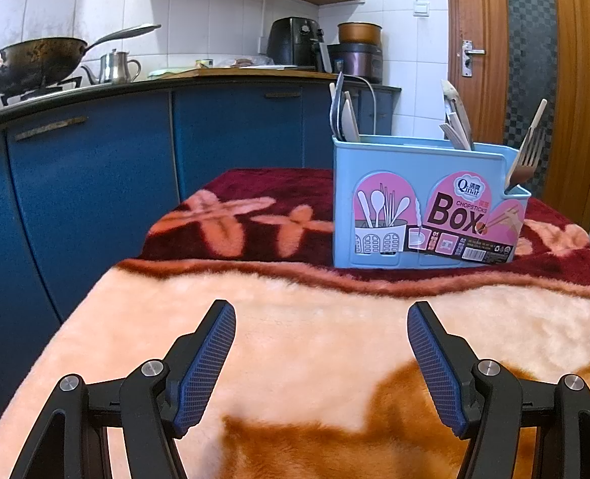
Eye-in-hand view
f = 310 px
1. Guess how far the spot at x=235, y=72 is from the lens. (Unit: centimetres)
~67.3 centimetres
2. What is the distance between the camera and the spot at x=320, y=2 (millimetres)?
~1425 millimetres
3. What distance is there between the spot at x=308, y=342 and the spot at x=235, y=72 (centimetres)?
~69.2 centimetres
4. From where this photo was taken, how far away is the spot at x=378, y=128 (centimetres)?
~141.0 centimetres
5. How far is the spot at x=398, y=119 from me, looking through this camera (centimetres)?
~151.2 centimetres
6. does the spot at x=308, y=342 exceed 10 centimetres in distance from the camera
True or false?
true
